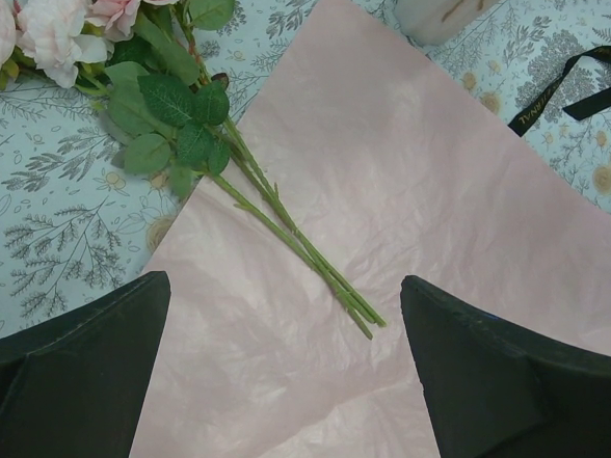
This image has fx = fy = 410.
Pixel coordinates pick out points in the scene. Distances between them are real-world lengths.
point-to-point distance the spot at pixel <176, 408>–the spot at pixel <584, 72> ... 64.3 centimeters
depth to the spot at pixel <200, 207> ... 36.8 centimeters
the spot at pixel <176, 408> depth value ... 34.9 centimeters
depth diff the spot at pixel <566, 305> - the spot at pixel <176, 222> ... 15.4 centimeters
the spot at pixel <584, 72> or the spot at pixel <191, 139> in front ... the spot at pixel <191, 139>
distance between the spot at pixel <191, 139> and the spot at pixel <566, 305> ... 48.2 centimeters
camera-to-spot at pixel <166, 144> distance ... 34.4 centimeters
